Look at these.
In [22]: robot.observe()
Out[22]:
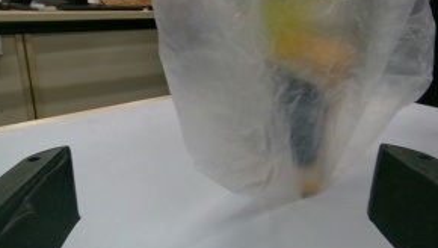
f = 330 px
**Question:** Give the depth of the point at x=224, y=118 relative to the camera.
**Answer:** About 6.6 inches.

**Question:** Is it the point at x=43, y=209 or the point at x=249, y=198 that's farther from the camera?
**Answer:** The point at x=249, y=198.

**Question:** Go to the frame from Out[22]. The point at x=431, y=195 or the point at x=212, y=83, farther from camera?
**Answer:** The point at x=212, y=83.

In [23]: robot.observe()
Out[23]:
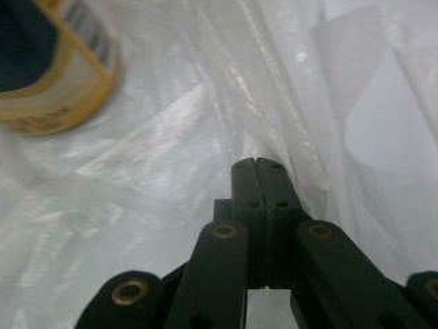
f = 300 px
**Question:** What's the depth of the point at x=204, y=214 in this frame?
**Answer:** About 5.4 inches.

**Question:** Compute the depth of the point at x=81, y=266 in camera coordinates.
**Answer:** About 5.1 inches.

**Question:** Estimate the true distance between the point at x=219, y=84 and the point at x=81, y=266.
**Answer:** About 4.4 inches.

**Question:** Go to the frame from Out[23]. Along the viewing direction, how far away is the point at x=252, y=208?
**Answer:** About 3.1 inches.

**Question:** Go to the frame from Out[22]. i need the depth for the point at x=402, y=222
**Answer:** About 3.5 inches.

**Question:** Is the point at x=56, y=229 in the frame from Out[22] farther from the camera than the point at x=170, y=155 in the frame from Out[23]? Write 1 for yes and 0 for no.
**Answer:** 0

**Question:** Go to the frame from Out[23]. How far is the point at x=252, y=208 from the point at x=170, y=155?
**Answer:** About 3.3 inches.

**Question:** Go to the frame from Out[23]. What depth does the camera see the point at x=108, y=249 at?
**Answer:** About 5.3 inches.

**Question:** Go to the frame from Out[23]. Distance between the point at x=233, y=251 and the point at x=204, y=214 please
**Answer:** About 2.9 inches.

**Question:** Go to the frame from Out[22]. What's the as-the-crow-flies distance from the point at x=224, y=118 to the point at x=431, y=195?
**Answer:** About 4.0 inches.

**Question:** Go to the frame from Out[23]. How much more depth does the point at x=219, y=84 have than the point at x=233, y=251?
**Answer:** About 3.9 inches.

